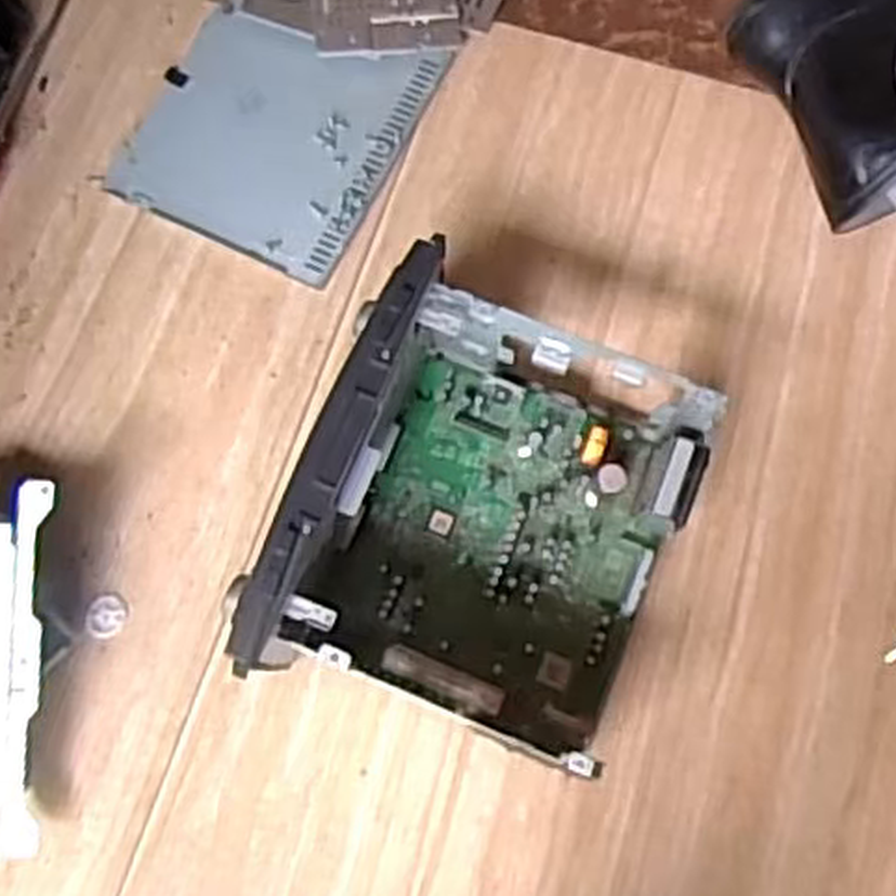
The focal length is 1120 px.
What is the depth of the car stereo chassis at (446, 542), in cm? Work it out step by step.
Edge pixels: (436, 236), (284, 669)
Physical size ~ 22.3 cm
Size in pixels = sqrt((436 - 284)**2 + (669 - 236)**2) = 459 px
Depth = focal length * physical size / size in pixels = 1120 * 22.3 / 459 = 54.4 cm
